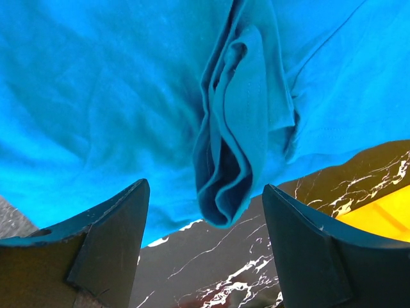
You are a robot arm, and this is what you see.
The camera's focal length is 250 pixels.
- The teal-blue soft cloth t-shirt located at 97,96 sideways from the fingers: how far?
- About 6 centimetres to the left, I think.
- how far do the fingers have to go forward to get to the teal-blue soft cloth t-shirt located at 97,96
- Estimated 3 centimetres.
